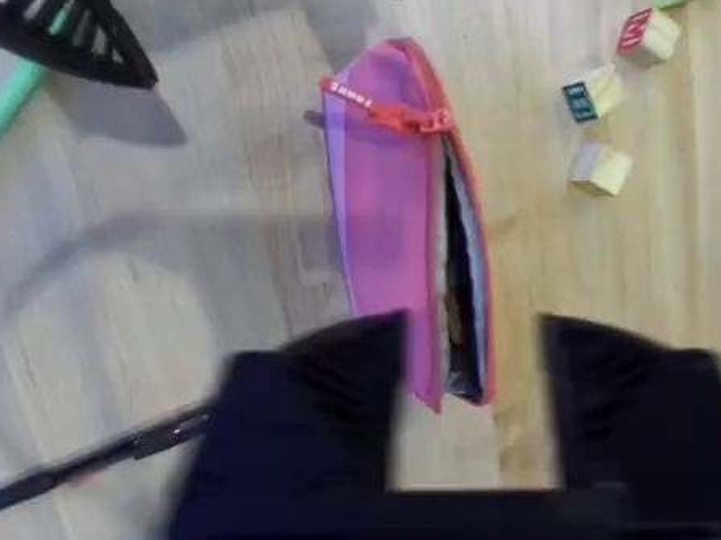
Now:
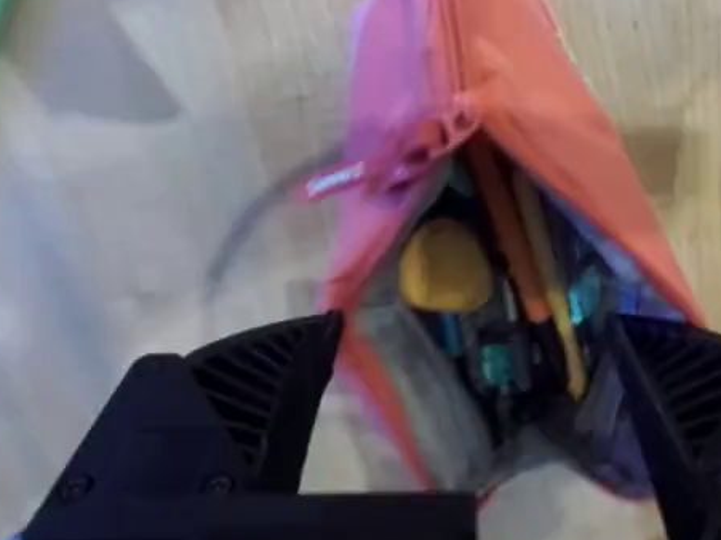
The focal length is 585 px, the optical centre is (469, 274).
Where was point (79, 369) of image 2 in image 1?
[73, 345]
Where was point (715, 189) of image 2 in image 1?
[535, 210]
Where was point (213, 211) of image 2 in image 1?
[207, 215]
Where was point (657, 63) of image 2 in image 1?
[502, 133]
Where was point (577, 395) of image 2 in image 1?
[465, 338]
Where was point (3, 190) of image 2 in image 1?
[27, 193]
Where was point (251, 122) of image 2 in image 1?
[244, 151]
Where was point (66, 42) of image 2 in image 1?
hidden
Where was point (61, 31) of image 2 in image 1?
hidden
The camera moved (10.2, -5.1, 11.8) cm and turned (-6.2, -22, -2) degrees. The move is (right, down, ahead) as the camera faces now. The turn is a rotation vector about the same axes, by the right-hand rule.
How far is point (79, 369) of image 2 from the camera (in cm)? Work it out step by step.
Match in image 1: (73, 345)
Lens distortion: small
Without the rotation = (73, 345) rotated by (6.2, 22, 2) degrees = (344, 267)
Shift in x = 344 - 79 = 265 px
Pixels from centre = 344 - 469 = -125 px
Depth = (focal length * move right - pixels from centre * move ahead) / shift = (585 * 10.2 - (-125) * 11.8) / 265 = (5967 - (-1475)) / 265 = 7442 / 265 = 28.1 cm
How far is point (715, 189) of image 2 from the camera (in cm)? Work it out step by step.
Match in image 1: (535, 210)
Lens distortion: small
Without the rotation = (535, 210) rotated by (6.2, 22, 2) degrees = (794, 138)
Shift in x = 794 - 715 = 79 px
Pixels from centre = 794 - 469 = 325 px
Depth = (focal length * move right - pixels from centre * move ahead) / shift = (585 * 10.2 - 325 * 11.8) / 79 = (5967 - 3835) / 79 = 2132 / 79 = 27.0 cm
